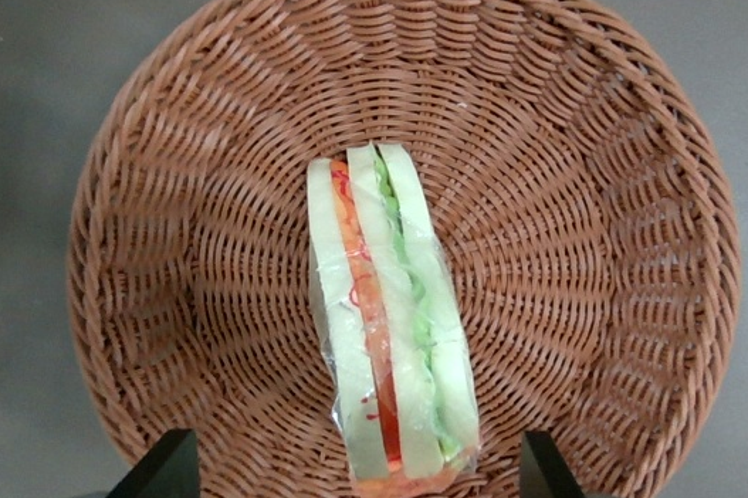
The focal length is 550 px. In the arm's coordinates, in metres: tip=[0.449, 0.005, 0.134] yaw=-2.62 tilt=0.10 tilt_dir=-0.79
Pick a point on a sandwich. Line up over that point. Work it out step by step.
Sandwich: at (389, 328)
Going straight down, the gripper lands at: (368, 420)
Error right in the image ≈ 0.007 m
Error up in the image ≈ 0.027 m
Image right, in the arm's axes = (cos(yaw), sin(yaw)) = (cos(-2.62), sin(-2.62)) = (-0.867, -0.498)
Image up, in the arm's axes = (-sin(yaw), cos(yaw)) = (0.498, -0.867)
Move = error right × image right + error up × image up = 0.007 × (-0.867, -0.498) + 0.027 × (0.498, -0.867) = (0.007, -0.027) m
Goal = tip + move = (0.449, 0.005) + (0.007, -0.027) = (0.456, -0.022) m
Length of the move = √(0.007² + (-0.027)²) = 0.028 m
Lined up to begin with (within 0.02 m)? 0.028 ≥ 0.02, so no
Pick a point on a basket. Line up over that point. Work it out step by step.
Basket: at (613, 271)
Going straight down, the gripper lands at: (368, 420)
Error right in the image ≈ 0.116 m
Error up in the image ≈ 0.039 m
Image right, in the arm's axes = (cos(yaw), sin(yaw)) = (cos(-2.62), sin(-2.62)) = (-0.867, -0.498)
Image up, in the arm's axes = (-sin(yaw), cos(yaw)) = (0.498, -0.867)
Move = error right × image right + error up × image up = 0.116 × (-0.867, -0.498) + 0.039 × (0.498, -0.867) = (-0.081, -0.092) m
Goal = tip + move = (0.449, 0.005) + (-0.081, -0.092) = (0.368, -0.087) m
Length of the move = √((-0.081)² + (-0.092)²) = 0.123 m
Lined up to begin with (within 0.02 m)? 0.123 ≥ 0.02, so no
